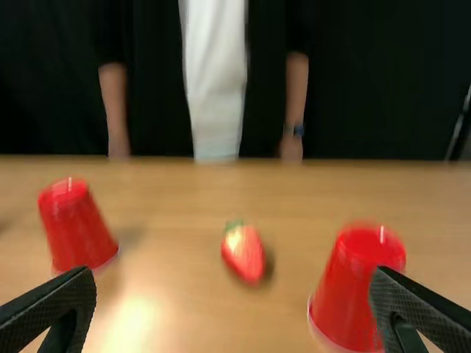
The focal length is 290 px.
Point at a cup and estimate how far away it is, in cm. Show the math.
Position in the image: (81, 240)
Edges: (50, 187), (91, 269)
Size in the image = sqrt((91 - 50)**2 + (269 - 187)**2) = 92 px
Actual size ~ 12.8 cm
Depth = focal length * actual size / size in the image = 290 * 12.8 / 92 = 40.3 cm
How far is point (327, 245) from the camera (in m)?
0.433
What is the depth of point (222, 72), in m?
0.637
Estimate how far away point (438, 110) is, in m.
0.877
